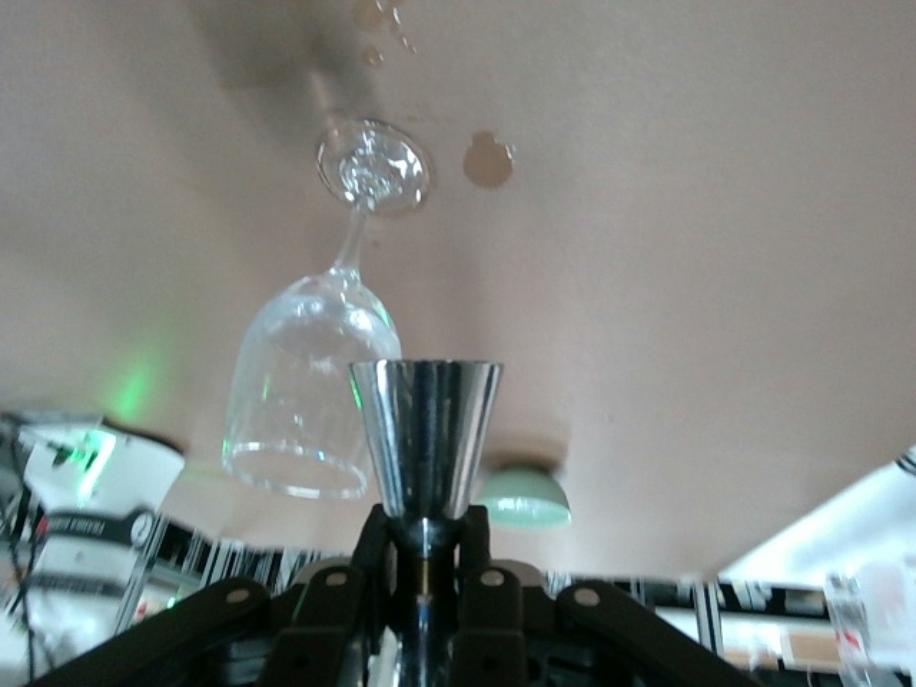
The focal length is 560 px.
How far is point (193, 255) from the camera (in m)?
0.432
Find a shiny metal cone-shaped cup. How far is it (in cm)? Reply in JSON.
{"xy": [424, 408], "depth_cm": 12.8}
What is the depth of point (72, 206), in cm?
39.7
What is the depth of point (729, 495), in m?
0.776
